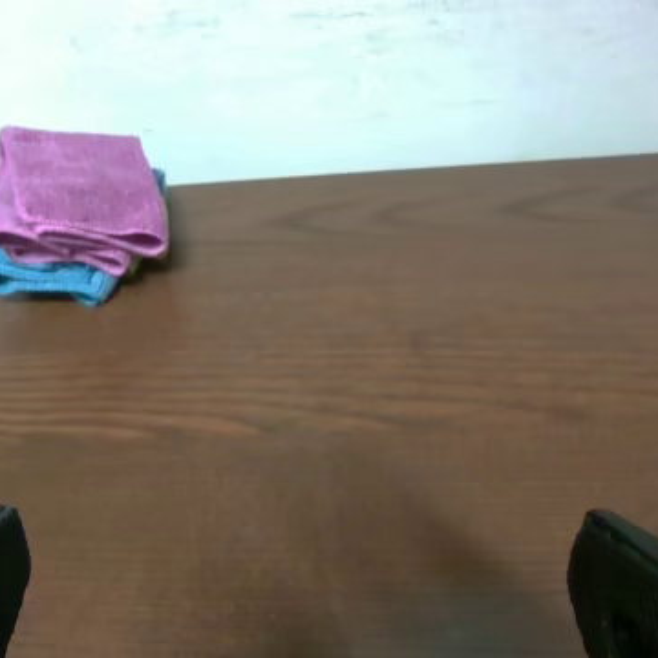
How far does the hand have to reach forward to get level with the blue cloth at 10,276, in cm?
33.5 centimetres.
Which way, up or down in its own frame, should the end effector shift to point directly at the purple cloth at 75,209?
Down.
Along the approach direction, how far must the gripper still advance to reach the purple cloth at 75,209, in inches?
13.5 inches.
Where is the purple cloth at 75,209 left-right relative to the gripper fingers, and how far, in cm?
Left by 15.4 centimetres.
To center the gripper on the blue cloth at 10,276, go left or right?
Left.
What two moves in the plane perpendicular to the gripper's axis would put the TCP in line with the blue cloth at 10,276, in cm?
Left by 20.7 centimetres and down by 8.3 centimetres.
